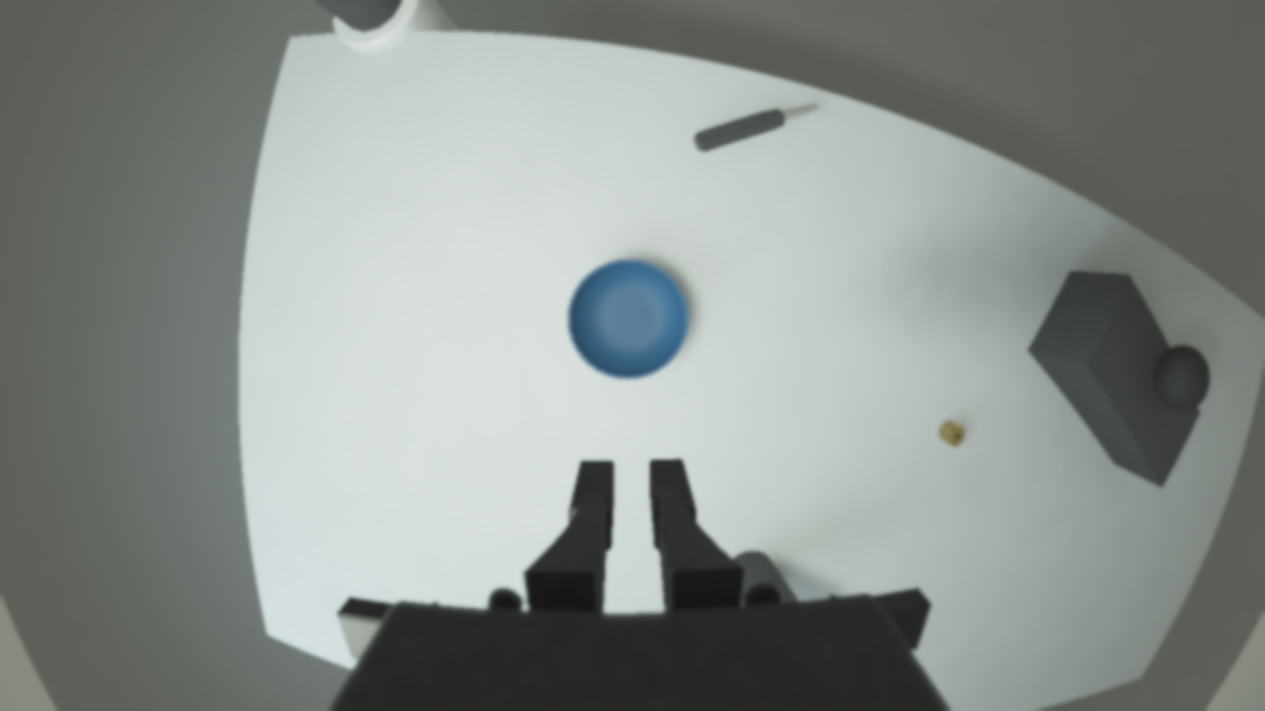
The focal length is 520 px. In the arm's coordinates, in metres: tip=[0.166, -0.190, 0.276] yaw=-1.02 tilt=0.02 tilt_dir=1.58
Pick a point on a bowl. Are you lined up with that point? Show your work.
Bowl: pixel (627, 318)
Where the gripper would land: (635, 333)
Gap right in the picture ≈ -0.006 m
Gap up in the picture ≈ 0.012 m
Picture right, in the arm's axes = (cos(yaw), sin(yaw)) = (cos(-1.02), sin(-1.02)) = (0.523, -0.852)
Picture up, in the arm's axes = (-sin(yaw), cos(yaw)) = (0.852, 0.523)
Move = gap right × picture right + gap up × picture up = -0.006 × (0.523, -0.852) + 0.012 × (0.852, 0.523) = (0.007, 0.011) m
Target = tip + move = (0.166, -0.190) + (0.007, 0.011) = (0.173, -0.179) m
Length of the move = √(0.007² + 0.011²) = 0.013 m
Lined up (within 0.02 m)? 0.013 < 0.02, so yes
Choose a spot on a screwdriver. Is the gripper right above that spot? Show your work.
Screwdriver: pixel (748, 127)
Where the gripper would land: (635, 333)
Gap right in the picture ≈ 0.092 m
Gap up in the picture ≈ 0.167 m
Picture right, in the arm's axes = (cos(yaw), sin(yaw)) = (cos(-1.02), sin(-1.02)) = (0.523, -0.852)
Picture up, in the arm's axes = (-sin(yaw), cos(yaw)) = (0.852, 0.523)
Move = gap right × picture right + gap up × picture up = 0.092 × (0.523, -0.852) + 0.167 × (0.852, 0.523) = (0.190, 0.009) m
Target = tip + move = (0.166, -0.190) + (0.190, 0.009) = (0.356, -0.181) m
Length of the move = √(0.190² + 0.009²) = 0.190 m
Lined up (within 0.02 m)? 0.190 ≥ 0.02, so no
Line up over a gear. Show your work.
Gear: pixel (951, 433)
Where the gripper would land: (635, 333)
Gap right in the picture ≈ 0.292 m
Gap up in the picture ≈ -0.092 m
Picture right, in the arm's axes = (cos(yaw), sin(yaw)) = (cos(-1.02), sin(-1.02)) = (0.523, -0.852)
Picture up, in the arm's axes = (-sin(yaw), cos(yaw)) = (0.852, 0.523)
Move = gap right × picture right + gap up × picture up = 0.292 × (0.523, -0.852) + (-0.092) × (0.852, 0.523) = (0.074, -0.297) m
Target = tip + move = (0.166, -0.190) + (0.074, -0.297) = (0.240, -0.487) m
Length of the move = √(0.074² + (-0.297)²) = 0.306 m
Already lined up (within 0.02 m)? 0.306 ≥ 0.02, so no
